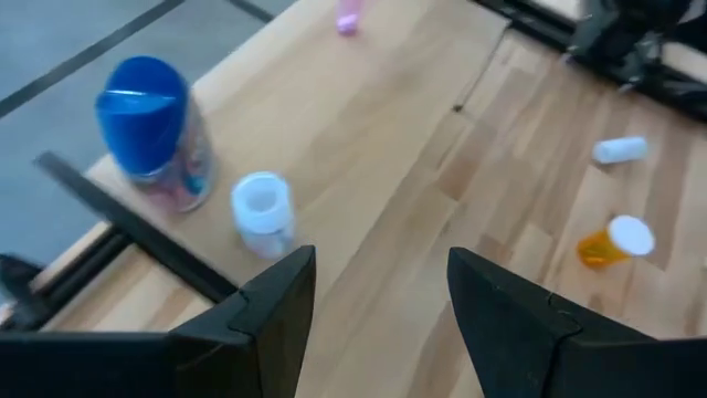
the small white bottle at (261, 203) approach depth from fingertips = 9.5 centimeters
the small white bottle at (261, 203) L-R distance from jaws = left 6.4 centimeters
